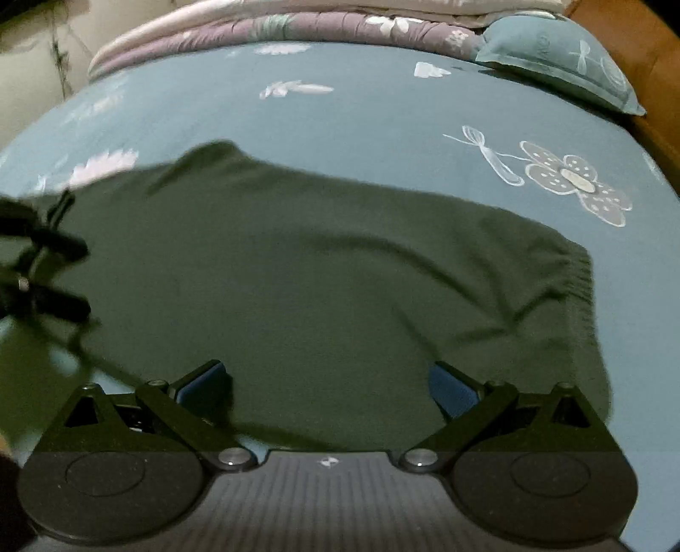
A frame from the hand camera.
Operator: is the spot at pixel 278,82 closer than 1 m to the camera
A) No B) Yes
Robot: B) Yes
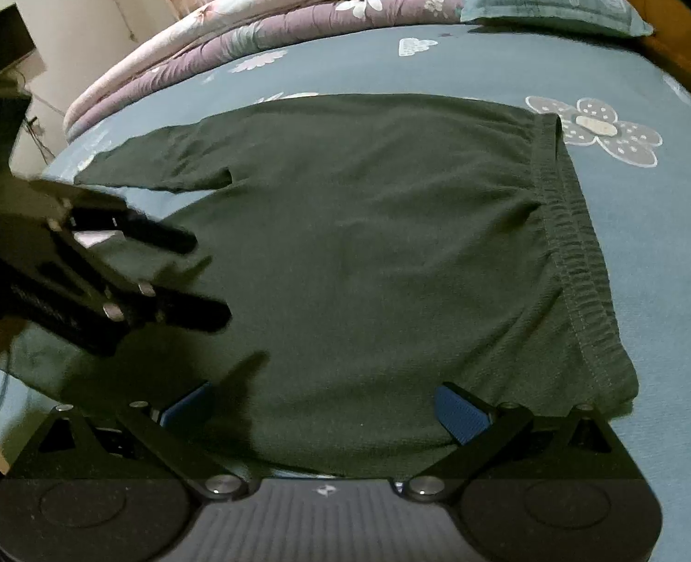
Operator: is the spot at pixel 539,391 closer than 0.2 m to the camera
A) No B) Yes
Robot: B) Yes
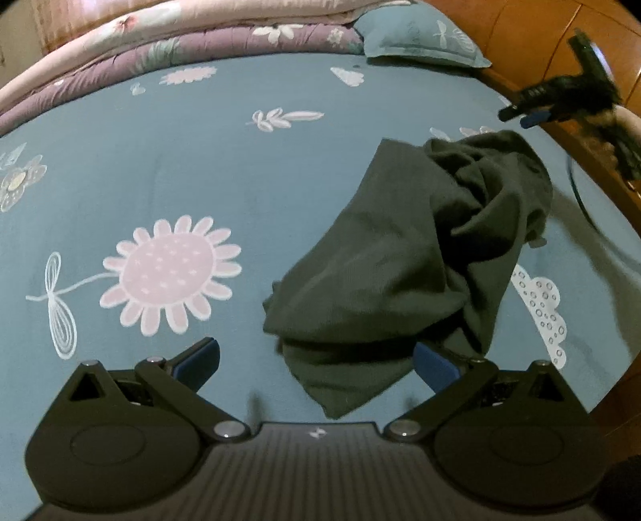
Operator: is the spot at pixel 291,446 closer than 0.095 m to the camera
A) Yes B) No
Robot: A) Yes
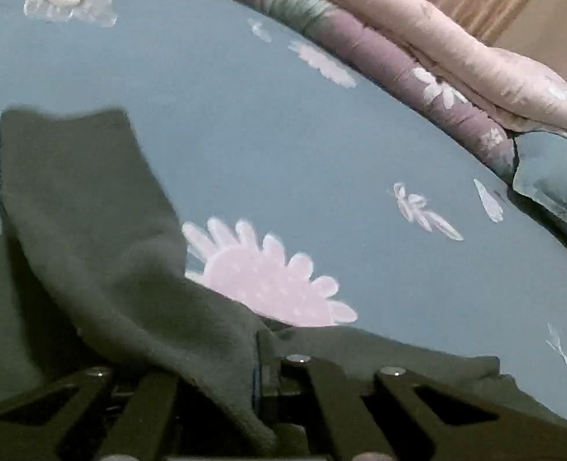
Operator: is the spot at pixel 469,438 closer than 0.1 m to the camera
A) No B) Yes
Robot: B) Yes
